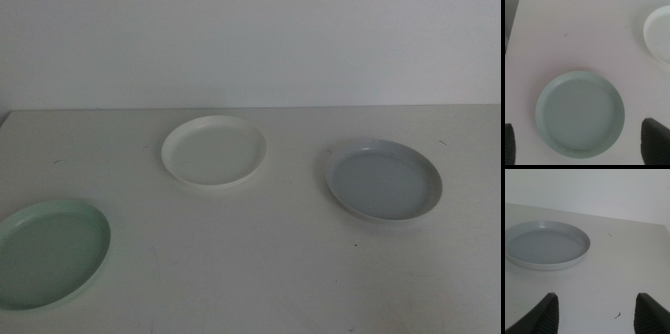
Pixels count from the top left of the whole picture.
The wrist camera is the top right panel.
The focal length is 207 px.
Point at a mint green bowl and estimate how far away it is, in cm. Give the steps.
Pixel: (580, 113)
Endpoints: (548, 83), (611, 146)
Size in pixels = √((611 - 548)² + (146 - 83)²) = 89 px
Actual size ≈ 18.5 cm
Distance from the camera = focal length · actual size / size in pixels = 207 · 18.5 / 89 = 43.0 cm
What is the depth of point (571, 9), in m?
0.564
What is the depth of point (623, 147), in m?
0.417
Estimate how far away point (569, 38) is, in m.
0.526
